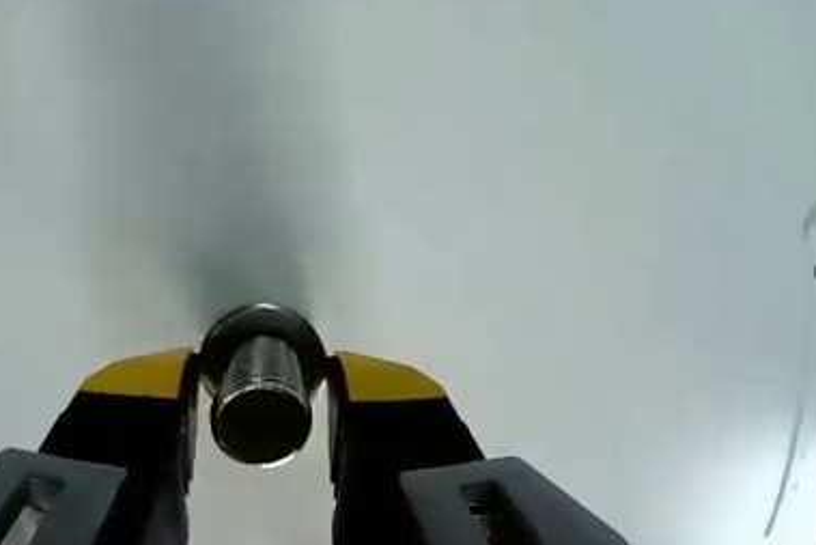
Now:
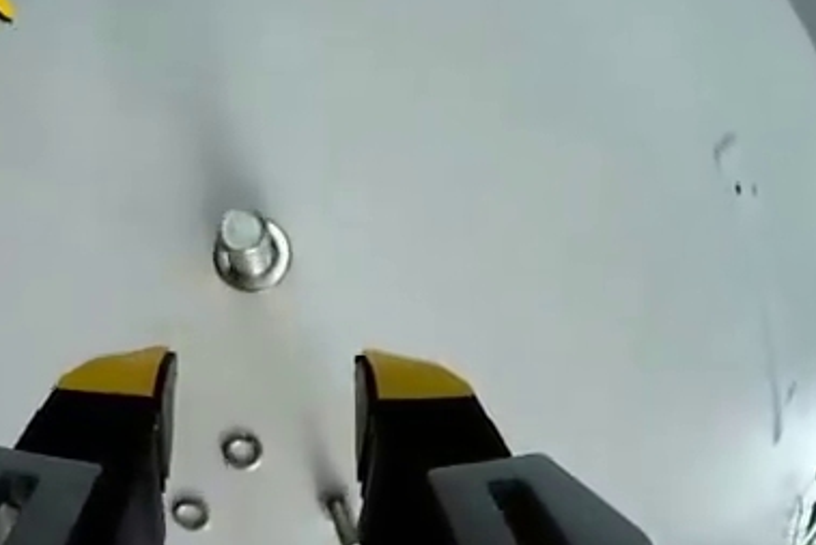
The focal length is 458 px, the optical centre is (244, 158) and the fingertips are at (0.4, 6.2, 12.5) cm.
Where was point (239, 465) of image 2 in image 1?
out of view
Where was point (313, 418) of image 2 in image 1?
[303, 544]
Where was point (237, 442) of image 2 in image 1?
out of view
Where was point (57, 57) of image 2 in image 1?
out of view
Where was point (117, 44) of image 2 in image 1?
out of view
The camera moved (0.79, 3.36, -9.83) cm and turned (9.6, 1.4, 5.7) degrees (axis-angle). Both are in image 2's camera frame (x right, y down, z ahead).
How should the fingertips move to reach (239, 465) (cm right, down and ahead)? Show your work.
Same point in image 1: out of view, so can't triangulate
Depth by eye ≈ 18.5 cm
Right of the camera ≈ -0.3 cm
Down from the camera ≈ 14.8 cm
Offset = (right, down, depth) − fingertips = (-0.3, 14.8, 18.5) − (0.4, 6.2, 12.5) = (-0.7, 8.6, 6.0) cm
If I closed now, would that point be between the fingertips? no
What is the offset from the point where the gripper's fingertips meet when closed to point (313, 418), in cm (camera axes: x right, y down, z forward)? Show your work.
Same point in image 1: (303, 544)
Lens distortion: too large to triangulate
Depth by eye ≈ 19.2 cm
Right of the camera ≈ 3.3 cm
Down from the camera ≈ 12.4 cm
Offset = (right, down, depth) − fingertips = (3.3, 12.4, 19.2) − (0.4, 6.2, 12.5) = (2.9, 6.2, 6.7) cm
If I closed now, would that point be between the fingertips? no
